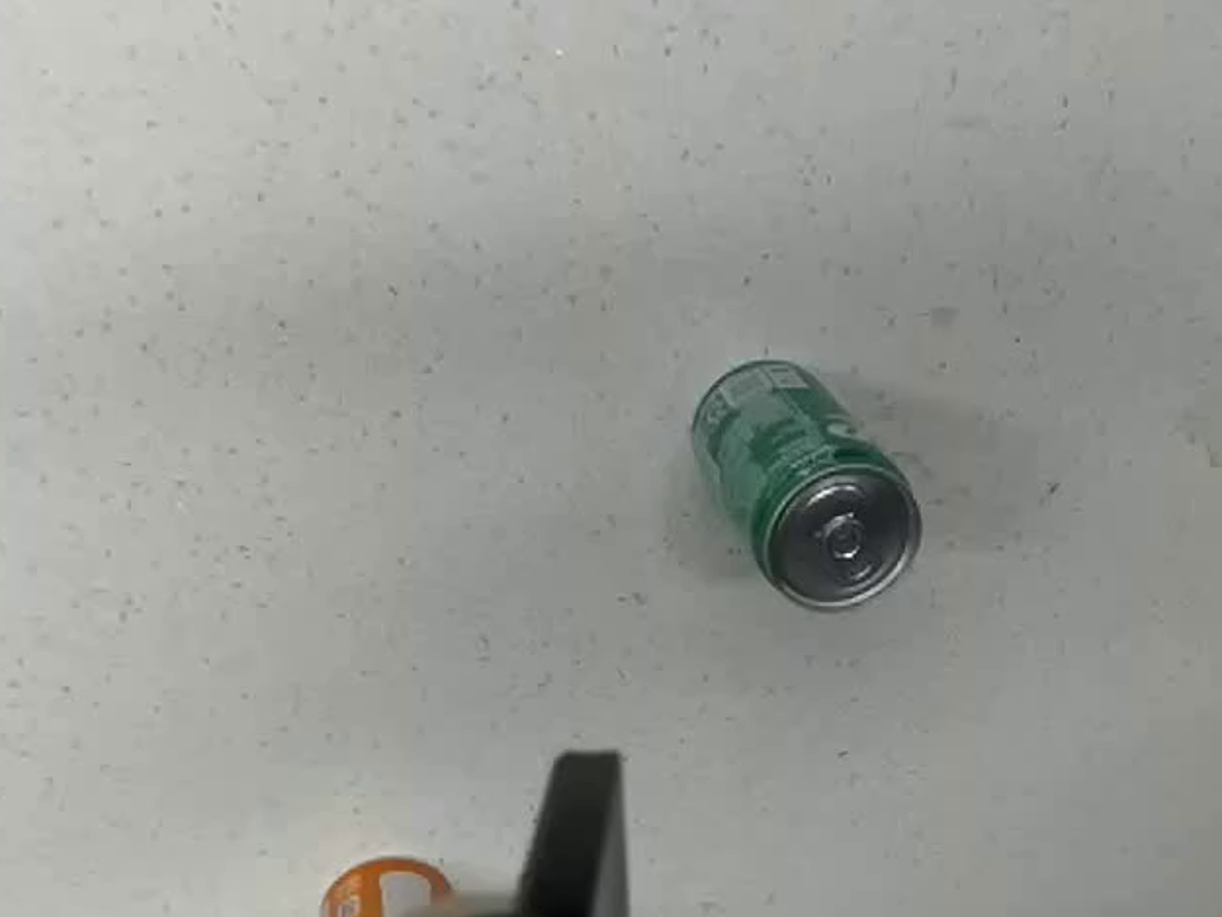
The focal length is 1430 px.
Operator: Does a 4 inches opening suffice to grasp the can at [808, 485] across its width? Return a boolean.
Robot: true
